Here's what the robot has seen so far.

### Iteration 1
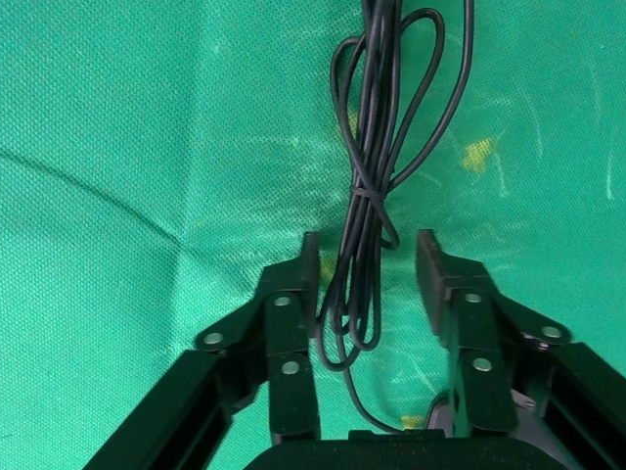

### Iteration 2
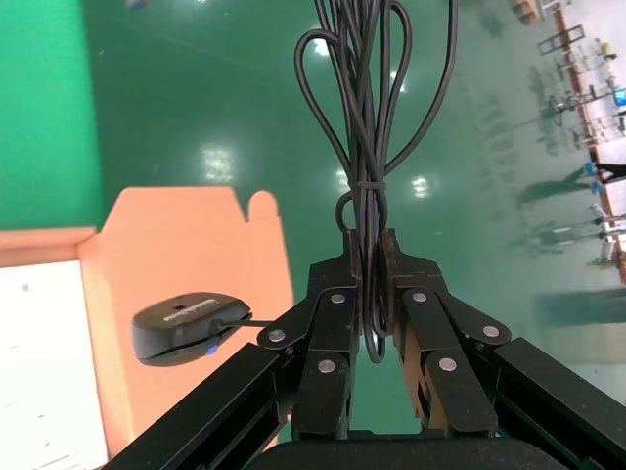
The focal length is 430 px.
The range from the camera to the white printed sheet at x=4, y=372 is 40.9 centimeters.
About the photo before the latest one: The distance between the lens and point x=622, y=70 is 17.2 centimeters.
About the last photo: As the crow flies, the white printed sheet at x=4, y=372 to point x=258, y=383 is 43.0 centimeters.
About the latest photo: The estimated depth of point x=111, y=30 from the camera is 56.7 centimeters.
